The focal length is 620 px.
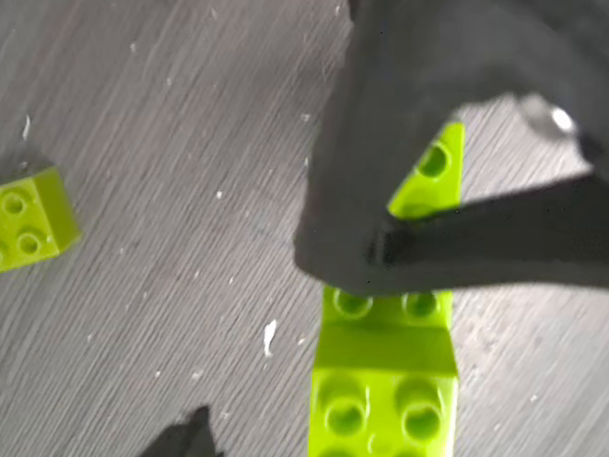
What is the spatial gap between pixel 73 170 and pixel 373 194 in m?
0.228

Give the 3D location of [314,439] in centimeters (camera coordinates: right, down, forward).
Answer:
(0.4, 4.0, 14.0)

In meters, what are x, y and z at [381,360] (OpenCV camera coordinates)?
(0.017, 0.025, 0.134)

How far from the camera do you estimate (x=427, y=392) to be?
0.131m

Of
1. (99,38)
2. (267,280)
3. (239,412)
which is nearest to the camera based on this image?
(99,38)

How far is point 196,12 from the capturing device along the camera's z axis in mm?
260

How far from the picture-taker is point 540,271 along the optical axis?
3.31 inches

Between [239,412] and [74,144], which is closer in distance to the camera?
[74,144]

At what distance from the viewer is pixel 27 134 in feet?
0.939

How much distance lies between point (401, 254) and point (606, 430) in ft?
0.823

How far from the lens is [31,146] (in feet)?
0.944

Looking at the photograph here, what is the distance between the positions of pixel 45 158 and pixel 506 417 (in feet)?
0.772

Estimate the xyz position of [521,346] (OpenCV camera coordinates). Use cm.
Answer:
(10.3, 5.1, 28.7)

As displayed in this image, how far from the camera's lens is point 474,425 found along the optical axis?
11.91 inches

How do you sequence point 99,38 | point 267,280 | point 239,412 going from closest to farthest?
point 99,38 < point 267,280 < point 239,412

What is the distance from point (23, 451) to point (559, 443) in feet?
0.819

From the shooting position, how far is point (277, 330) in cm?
29.8

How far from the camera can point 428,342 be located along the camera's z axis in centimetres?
13.8

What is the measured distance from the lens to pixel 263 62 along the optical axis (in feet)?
0.861

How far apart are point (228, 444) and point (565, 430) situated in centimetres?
15.8

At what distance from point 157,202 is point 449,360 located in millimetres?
184

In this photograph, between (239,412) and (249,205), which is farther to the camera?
(239,412)
